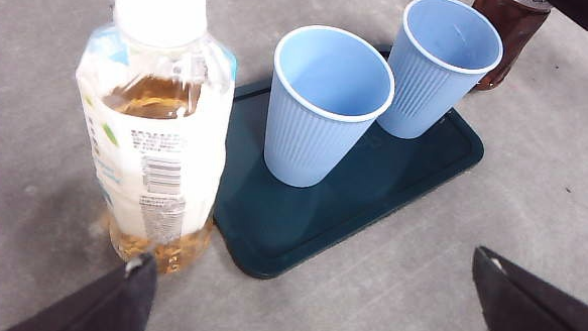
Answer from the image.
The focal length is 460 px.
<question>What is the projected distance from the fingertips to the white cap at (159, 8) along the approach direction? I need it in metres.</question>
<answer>0.059 m</answer>
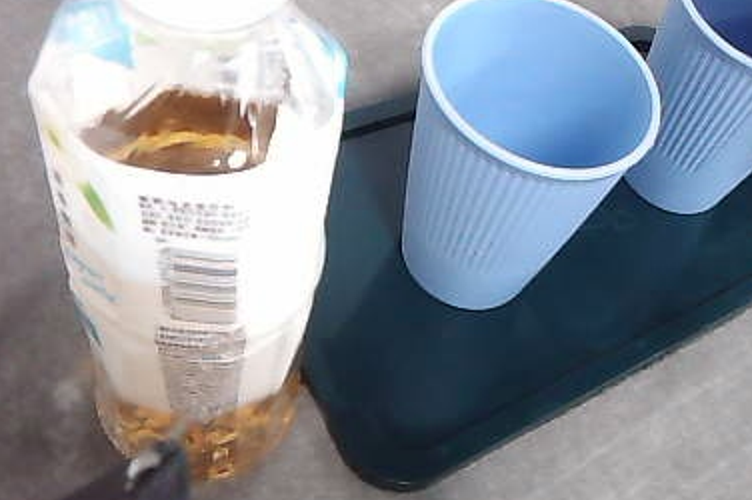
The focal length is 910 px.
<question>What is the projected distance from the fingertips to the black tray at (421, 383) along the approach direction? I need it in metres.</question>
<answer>0.202 m</answer>
